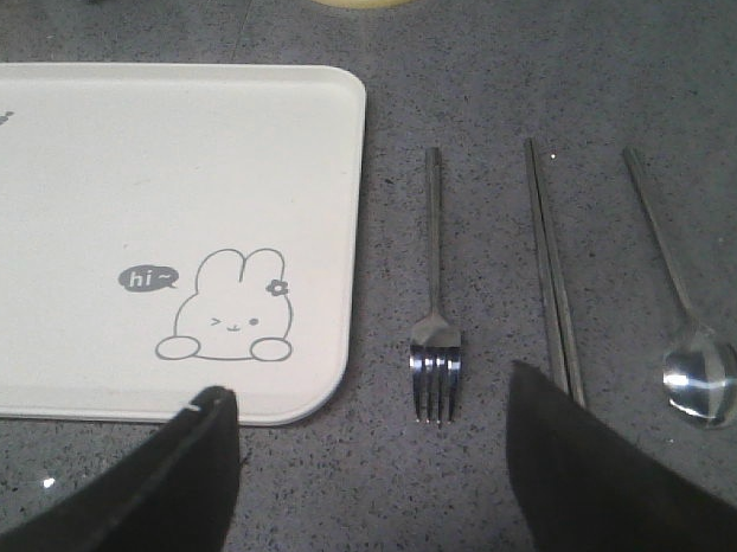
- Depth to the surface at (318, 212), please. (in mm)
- about 341 mm
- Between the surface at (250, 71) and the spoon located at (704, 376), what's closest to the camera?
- the spoon located at (704, 376)
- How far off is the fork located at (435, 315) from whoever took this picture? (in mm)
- about 297 mm
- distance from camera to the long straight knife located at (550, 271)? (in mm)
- about 312 mm
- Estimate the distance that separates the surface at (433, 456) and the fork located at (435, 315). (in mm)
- about 71 mm
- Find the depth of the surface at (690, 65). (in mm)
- about 417 mm
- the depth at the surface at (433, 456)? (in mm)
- about 258 mm
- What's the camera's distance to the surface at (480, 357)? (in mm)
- about 285 mm
